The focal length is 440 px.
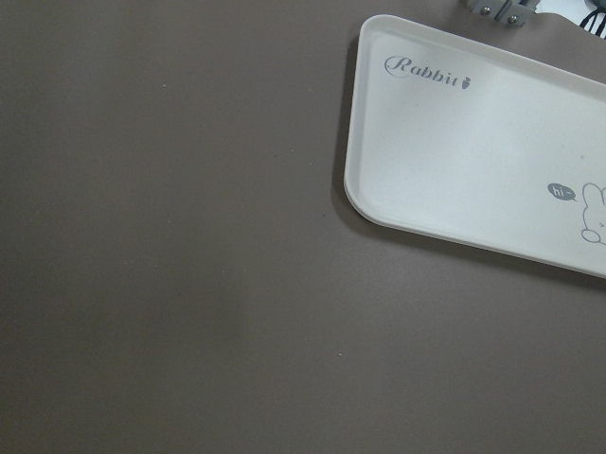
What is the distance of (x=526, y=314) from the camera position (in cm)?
33.4

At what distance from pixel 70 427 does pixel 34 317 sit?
0.216 feet

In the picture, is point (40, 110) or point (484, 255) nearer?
point (40, 110)

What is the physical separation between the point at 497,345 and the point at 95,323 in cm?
27.1

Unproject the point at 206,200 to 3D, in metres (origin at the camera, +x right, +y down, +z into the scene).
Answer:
(-0.068, -0.021, 0.310)

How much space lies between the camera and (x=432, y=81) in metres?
0.413

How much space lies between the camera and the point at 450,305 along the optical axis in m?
0.322

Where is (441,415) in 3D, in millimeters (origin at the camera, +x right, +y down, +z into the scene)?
(90, 122, 287)

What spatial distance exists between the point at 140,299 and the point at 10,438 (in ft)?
0.312

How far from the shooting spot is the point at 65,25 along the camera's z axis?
342 millimetres

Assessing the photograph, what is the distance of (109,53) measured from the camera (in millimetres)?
341

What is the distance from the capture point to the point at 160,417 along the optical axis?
9.79 inches

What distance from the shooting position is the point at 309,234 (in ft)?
1.044

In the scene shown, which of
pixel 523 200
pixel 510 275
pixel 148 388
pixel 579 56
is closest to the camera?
pixel 148 388

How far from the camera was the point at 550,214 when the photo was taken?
380 millimetres

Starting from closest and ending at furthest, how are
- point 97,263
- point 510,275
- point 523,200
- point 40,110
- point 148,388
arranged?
point 148,388, point 97,263, point 40,110, point 510,275, point 523,200

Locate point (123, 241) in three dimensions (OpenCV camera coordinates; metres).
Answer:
(-0.116, 0.008, 0.284)

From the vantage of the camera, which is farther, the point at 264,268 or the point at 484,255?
the point at 484,255

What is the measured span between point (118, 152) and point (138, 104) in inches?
1.76

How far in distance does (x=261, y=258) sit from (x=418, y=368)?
0.129 metres

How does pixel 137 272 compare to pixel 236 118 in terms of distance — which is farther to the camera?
pixel 236 118

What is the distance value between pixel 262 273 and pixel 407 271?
0.107m

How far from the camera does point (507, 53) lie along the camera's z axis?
44.4 centimetres
